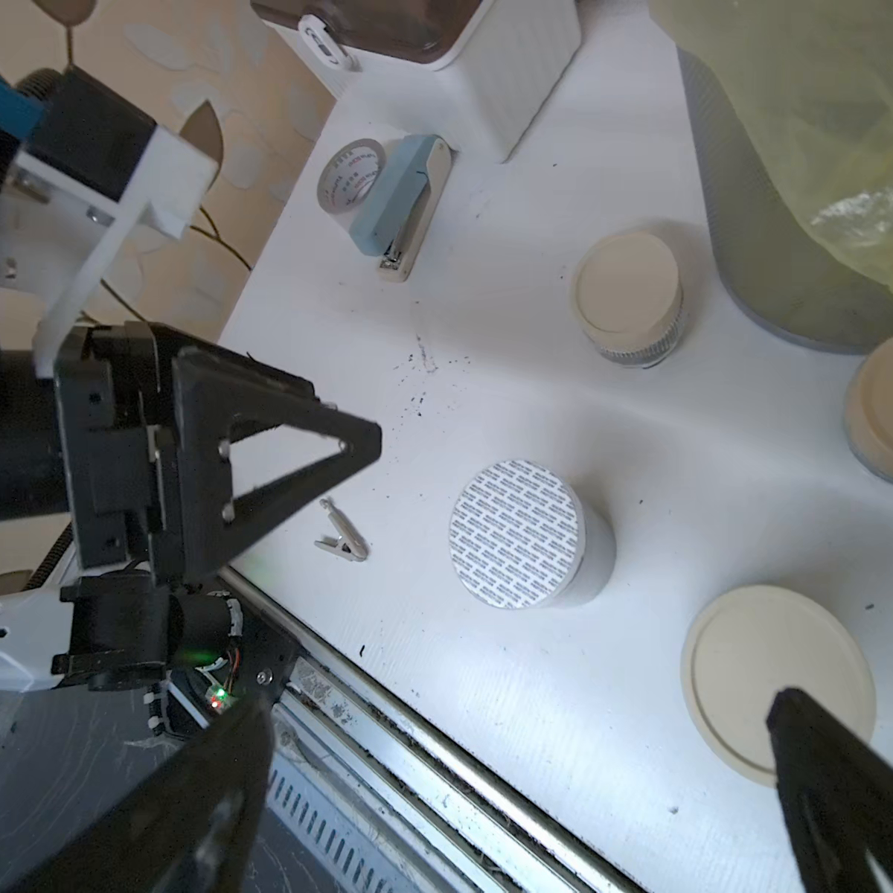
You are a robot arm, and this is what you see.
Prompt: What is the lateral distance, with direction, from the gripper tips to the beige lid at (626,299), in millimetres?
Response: 76 to the right

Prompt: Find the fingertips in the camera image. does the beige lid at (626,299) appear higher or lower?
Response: higher

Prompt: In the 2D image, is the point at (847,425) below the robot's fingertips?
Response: no

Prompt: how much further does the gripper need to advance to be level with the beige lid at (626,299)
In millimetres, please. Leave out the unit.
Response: 301

